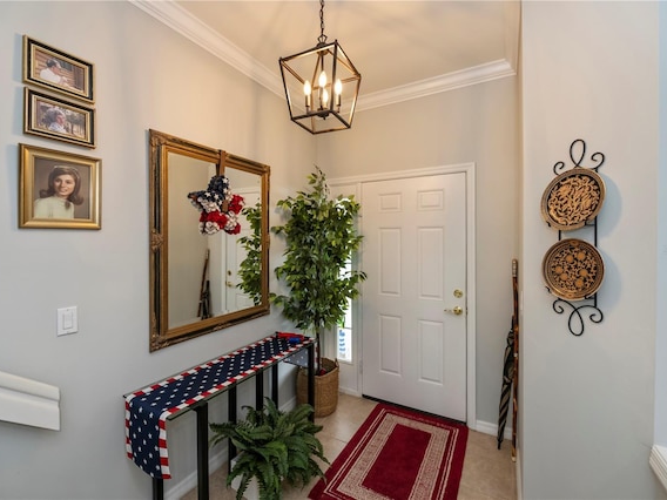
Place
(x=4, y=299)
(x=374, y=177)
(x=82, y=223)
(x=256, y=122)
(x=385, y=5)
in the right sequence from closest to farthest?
1. (x=4, y=299)
2. (x=82, y=223)
3. (x=385, y=5)
4. (x=256, y=122)
5. (x=374, y=177)

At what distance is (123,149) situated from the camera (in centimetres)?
153

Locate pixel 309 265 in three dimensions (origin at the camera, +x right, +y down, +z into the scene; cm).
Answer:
(-20, 13, 253)

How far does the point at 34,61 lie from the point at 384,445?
2.83m

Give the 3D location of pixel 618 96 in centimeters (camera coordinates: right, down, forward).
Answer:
(120, -64, 133)

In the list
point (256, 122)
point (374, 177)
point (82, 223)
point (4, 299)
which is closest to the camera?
point (4, 299)

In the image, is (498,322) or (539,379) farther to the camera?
(498,322)

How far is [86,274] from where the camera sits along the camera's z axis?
55.2 inches

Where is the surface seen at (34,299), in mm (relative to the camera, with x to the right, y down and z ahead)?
(-1204, 201, 1246)

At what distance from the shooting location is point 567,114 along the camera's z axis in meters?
1.42

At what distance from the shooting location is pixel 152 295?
1.65 m

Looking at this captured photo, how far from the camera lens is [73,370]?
4.46ft

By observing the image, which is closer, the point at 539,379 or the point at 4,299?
the point at 4,299

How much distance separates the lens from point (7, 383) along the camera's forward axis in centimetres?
113

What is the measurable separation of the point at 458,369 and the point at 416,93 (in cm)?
230

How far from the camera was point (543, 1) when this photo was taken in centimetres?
147

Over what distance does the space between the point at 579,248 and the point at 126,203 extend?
83.6 inches

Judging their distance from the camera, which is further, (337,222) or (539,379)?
(337,222)

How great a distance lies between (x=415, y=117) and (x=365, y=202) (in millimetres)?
818

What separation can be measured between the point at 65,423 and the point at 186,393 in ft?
1.55

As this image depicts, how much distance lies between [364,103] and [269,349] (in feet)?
7.36

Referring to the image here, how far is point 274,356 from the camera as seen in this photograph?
6.76ft

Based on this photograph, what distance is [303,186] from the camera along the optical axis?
287 cm
